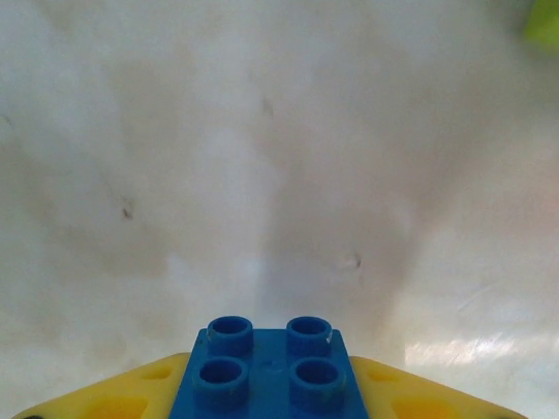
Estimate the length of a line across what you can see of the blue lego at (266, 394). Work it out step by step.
Actual size ~ 3.2 cm
Endpoints: (177, 394), (360, 394)
Apparent size = 360 - 177 = 183 px
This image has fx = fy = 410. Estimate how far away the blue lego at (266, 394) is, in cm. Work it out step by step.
Depth = focal length * actual size / apparent size = 410 * 3.2 / 183 = 7.2 cm
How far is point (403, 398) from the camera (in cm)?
7.1
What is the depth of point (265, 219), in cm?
10.1
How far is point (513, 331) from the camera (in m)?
0.10
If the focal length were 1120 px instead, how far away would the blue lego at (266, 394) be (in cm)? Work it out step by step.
Depth = focal length * actual size / apparent size = 1120 * 3.2 / 183 = 19.6 cm
